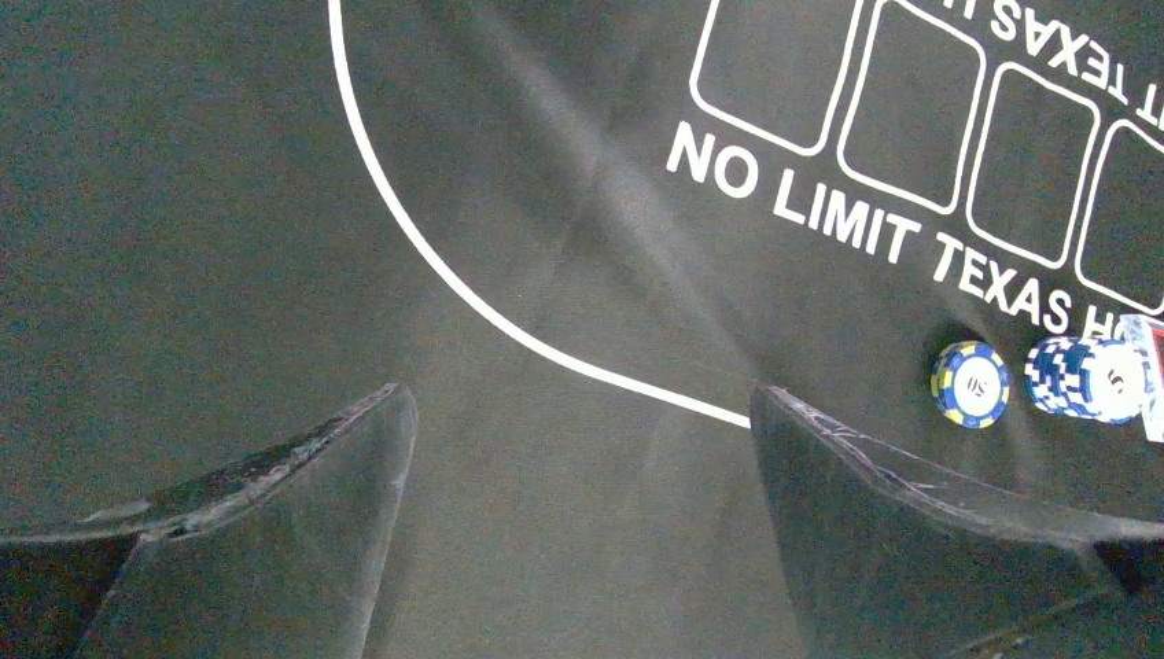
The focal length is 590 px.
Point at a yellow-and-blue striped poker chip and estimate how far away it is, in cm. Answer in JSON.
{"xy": [972, 376], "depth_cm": 28.1}
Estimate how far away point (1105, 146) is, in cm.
31.9
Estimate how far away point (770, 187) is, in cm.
26.4
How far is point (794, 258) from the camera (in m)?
0.266
